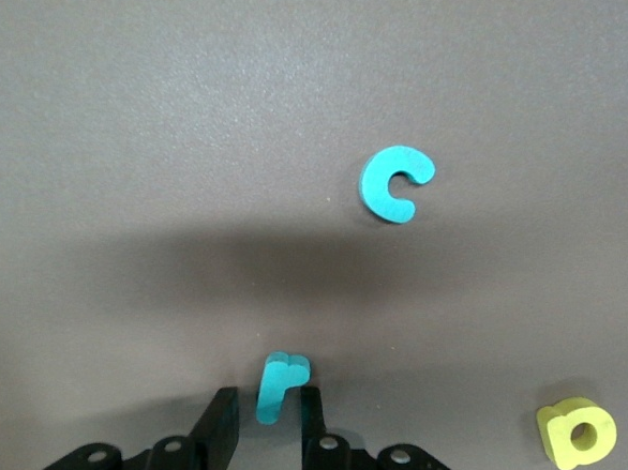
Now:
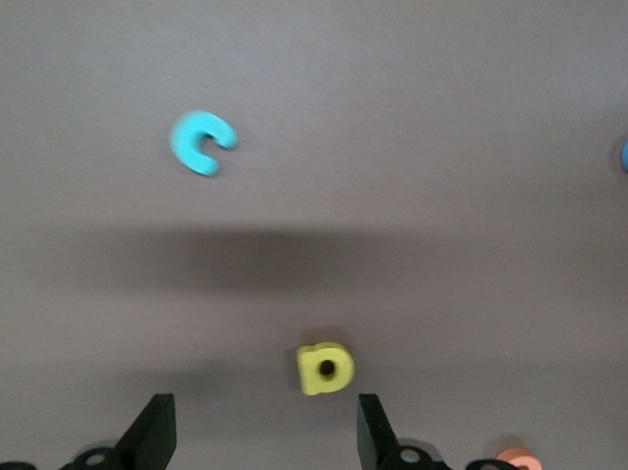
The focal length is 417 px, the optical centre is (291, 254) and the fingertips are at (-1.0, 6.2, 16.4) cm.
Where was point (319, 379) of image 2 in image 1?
[574, 449]
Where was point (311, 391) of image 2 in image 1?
[566, 465]
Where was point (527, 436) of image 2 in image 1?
out of view
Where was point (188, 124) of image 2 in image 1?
[382, 163]
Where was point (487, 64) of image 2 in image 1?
out of view
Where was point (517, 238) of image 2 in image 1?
out of view
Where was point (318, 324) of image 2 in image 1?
[559, 377]
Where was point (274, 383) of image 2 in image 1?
[512, 459]
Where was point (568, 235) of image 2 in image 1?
out of view
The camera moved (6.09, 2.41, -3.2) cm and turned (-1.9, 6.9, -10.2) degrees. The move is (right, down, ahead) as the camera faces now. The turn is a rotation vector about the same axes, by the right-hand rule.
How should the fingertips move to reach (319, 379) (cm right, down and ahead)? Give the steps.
Match in image 1: (574, 449)
Lens distortion: small
Corrected for the turn = (574, 449) rotated by (1.9, -6.9, 10.2) degrees = (469, 459)
Parallax in x = 469 - 319 = 150 px
Pixels from centre = 469 - 291 = 178 px
Depth = (focal length * move right - pixels from centre * move ahead) / parallax = (417 * 6.09 - 178 * (-3.2)) / 150 = (2539.53 - (-569.6)) / 150 = 3109.13 / 150 = 20.7 cm
Right of the camera = (x - centre x) * depth / focal length = (319 - 291) * 20.7 / 417 = 1.4 cm
Down from the camera = (y - centre y) * depth / focal length = (379 - 254) * 20.7 / 417 = 6.2 cm
Offset = (right, down, depth) - fingertips = (1.4, 6.2, 20.7) - (-1.0, 6.2, 16.4) = (2.4, 0.0, 4.3) cm
Between the fingers? no
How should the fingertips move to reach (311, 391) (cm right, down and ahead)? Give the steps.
Match in image 1: (566, 465)
Lens distortion: small
Corrected for the turn = (566, 465) rotated by (1.9, -6.9, 10.2) degrees = (459, 473)
Parallax in x = 459 - 311 = 148 px
Pixels from centre = 459 - 291 = 168 px
Depth = (focal length * move right - pixels from centre * move ahead) / parallax = (417 * 6.09 - 168 * (-3.2)) / 148 = (2539.53 - (-537.6)) / 148 = 3077.13 / 148 = 20.8 cm
Right of the camera = (x - centre x) * depth / focal length = (311 - 291) * 20.8 / 417 = 1.0 cm
Down from the camera = (y - centre y) * depth / focal length = (391 - 254) * 20.8 / 417 = 6.8 cm
Offset = (right, down, depth) - fingertips = (1.0, 6.8, 20.8) - (-1.0, 6.2, 16.4) = (2.0, 0.6, 4.4) cm
Between the fingers? no
